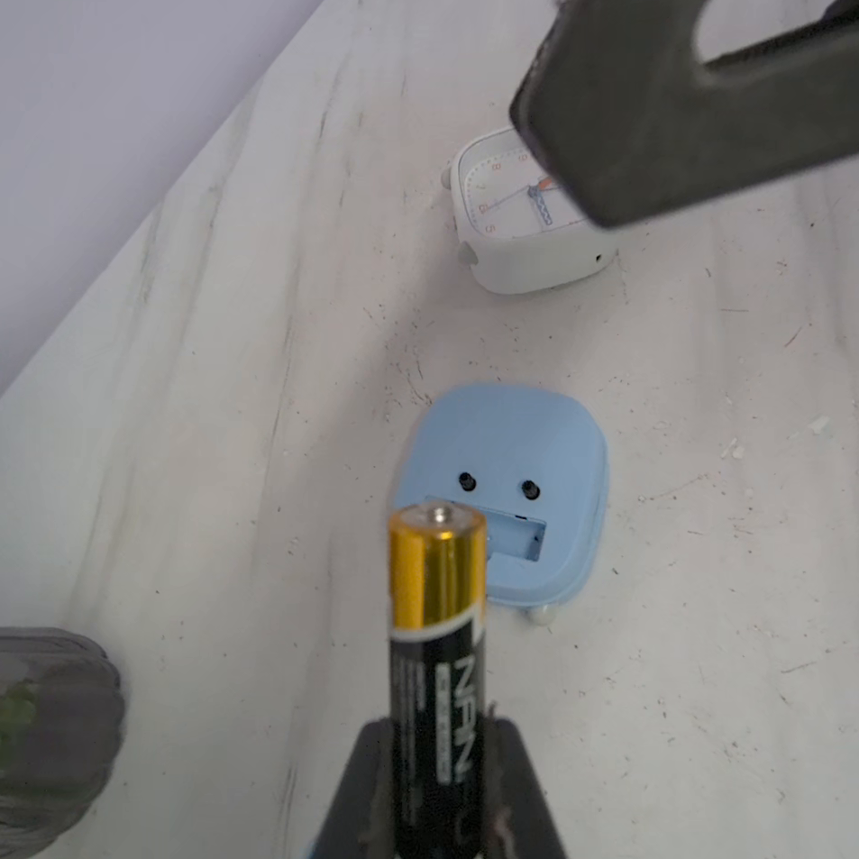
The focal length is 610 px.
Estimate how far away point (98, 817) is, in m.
0.309
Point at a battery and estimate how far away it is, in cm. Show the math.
Position in the image: (436, 531)
Endpoints: (390, 688), (482, 688)
Size in the image = 482 - 390 = 92 px
Physical size ~ 1.3 cm
Distance from the camera = focal length * physical size / size in the image = 610 * 1.3 / 92 = 8.6 cm
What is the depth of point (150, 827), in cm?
29.7
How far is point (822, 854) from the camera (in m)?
0.212
